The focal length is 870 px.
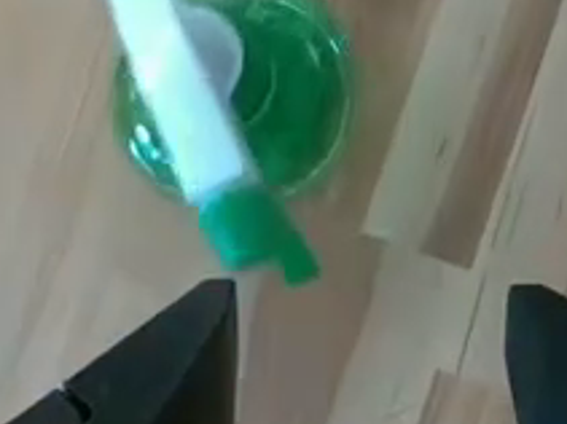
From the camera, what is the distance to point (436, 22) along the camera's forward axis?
33.8 centimetres

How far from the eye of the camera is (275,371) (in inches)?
13.63

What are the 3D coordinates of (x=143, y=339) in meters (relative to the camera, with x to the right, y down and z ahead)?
(-0.014, 0.013, 0.087)

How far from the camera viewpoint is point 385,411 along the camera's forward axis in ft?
1.122

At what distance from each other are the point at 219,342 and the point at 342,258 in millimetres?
254

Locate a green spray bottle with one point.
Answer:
(227,95)

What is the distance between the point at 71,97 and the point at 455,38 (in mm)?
156

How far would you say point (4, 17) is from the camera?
35.6cm

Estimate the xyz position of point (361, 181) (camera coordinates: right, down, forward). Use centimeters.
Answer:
(3.1, -1.2, 34.2)

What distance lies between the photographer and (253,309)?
0.347m

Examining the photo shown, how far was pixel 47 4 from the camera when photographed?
354 mm

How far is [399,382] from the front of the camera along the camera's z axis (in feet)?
1.120

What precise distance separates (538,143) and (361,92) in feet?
0.234

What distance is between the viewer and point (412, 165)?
34.0 centimetres
